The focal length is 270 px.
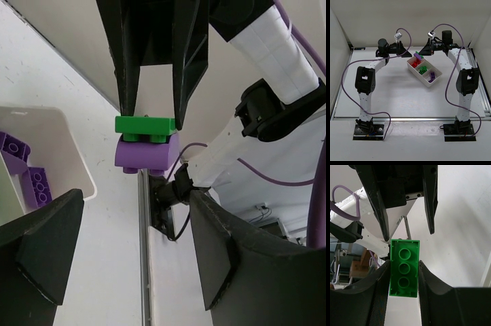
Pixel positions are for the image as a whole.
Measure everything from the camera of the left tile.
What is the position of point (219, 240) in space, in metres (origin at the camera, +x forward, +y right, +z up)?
(0.088, 0.018, -0.025)

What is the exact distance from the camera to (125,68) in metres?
0.171

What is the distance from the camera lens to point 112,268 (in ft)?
1.551

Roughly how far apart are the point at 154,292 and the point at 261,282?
0.539 meters

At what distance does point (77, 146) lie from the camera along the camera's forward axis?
1.265ft

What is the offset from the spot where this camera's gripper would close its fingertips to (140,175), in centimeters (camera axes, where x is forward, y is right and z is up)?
(56.1, -4.5, -1.5)

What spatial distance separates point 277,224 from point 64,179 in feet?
8.548

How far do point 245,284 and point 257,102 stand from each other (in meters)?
0.440

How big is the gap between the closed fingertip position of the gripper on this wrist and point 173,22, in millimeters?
109

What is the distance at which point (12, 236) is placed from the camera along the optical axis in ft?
0.258

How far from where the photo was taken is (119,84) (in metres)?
0.171

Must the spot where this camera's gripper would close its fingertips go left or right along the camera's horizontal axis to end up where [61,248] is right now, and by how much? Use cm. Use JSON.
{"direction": "left", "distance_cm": 2.8}

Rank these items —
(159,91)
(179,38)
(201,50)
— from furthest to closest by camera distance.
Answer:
(159,91), (201,50), (179,38)

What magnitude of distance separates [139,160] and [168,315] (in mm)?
512

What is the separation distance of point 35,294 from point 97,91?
707 mm

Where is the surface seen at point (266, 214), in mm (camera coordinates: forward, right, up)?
(2468, 933, -464)

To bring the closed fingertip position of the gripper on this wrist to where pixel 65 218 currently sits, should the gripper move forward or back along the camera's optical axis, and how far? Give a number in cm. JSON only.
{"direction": "back", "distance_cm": 3.1}

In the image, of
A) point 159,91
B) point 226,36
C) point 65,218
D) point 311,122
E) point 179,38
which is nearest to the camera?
point 65,218

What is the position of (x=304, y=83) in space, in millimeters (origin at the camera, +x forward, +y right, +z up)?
(393, 200, 114)

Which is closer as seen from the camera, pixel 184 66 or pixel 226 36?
pixel 184 66

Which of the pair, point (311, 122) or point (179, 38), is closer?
point (179, 38)

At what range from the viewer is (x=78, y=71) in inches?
26.13

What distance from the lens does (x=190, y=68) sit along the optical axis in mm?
204

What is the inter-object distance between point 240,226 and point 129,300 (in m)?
0.454

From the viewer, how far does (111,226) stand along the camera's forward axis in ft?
1.710

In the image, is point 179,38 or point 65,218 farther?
point 179,38

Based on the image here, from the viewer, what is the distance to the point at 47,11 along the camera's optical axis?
0.624 m
